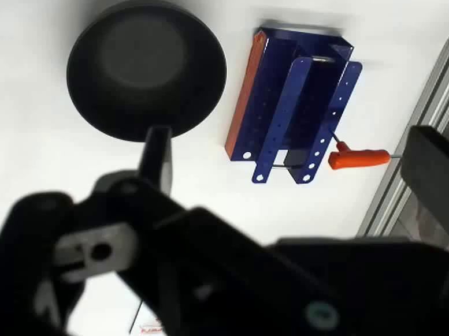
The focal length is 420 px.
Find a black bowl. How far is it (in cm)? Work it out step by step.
Position in the image: (146, 71)
Edge pixels: (94, 21), (197, 124)
Span in the image = sqrt((197 - 94)^2 + (124 - 21)^2) = 146 px
Real span: about 17.7 cm
Depth = focal length * real span / span in the image = 420 * 17.7 / 146 = 50.9 cm
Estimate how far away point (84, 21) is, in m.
0.509
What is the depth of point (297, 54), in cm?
56.4
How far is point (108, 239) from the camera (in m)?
0.112
